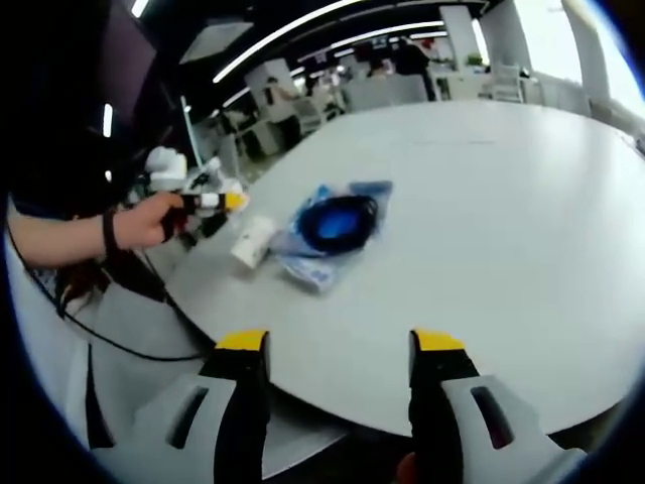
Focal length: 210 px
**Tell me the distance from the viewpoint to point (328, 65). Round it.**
111 inches

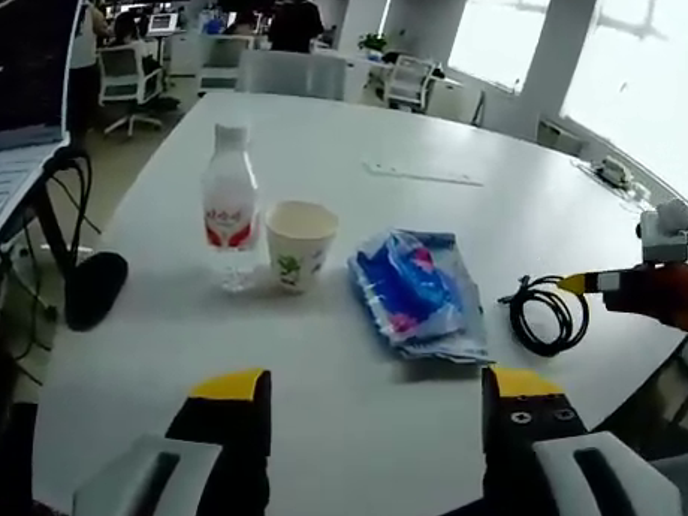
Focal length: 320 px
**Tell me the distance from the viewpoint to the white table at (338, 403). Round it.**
10 inches

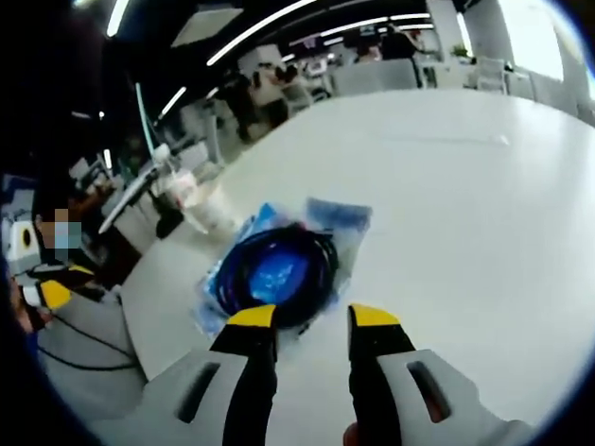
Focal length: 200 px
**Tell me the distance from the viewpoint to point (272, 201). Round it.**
13 inches

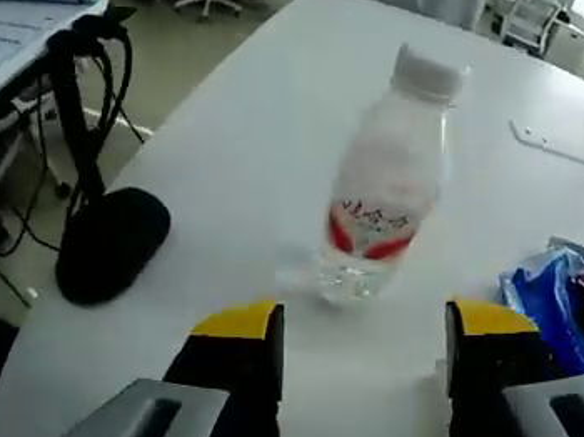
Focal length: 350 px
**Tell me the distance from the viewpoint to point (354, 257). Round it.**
8 inches

